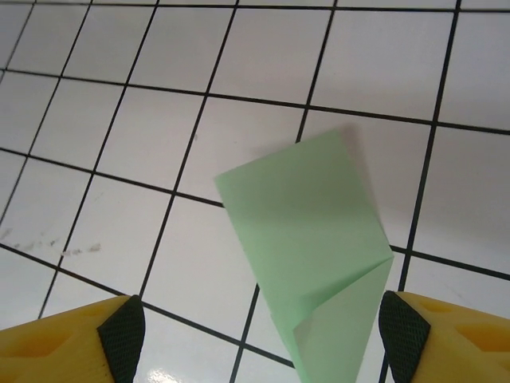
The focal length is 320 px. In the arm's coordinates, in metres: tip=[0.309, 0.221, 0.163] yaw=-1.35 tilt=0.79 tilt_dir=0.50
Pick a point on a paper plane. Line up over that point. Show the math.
Paper plane: pixel (307, 216)
Spot straight below the gripper: (315, 297)
Gap right in the image ≈ -0.002 m
Gap up in the image ≈ 0.062 m
Image right, in the arm's axes = (cos(yaw), sin(yaw)) = (cos(-1.35), sin(-1.35)) = (0.219, -0.976)
Image up, in the arm's axes = (-sin(yaw), cos(yaw)) = (0.976, 0.219)
Move = gap right * image right + gap up * image up = -0.002 * (0.219, -0.976) + 0.062 * (0.976, 0.219) = (0.060, 0.016) m
New position = tip + move = (0.309, 0.221) + (0.060, 0.016) = (0.369, 0.237) m
Length of the move = sqrt(0.060^2 + 0.016^2) = 0.062 m
Already lined up (within 0.02 m)? 0.062 >= 0.02, so no
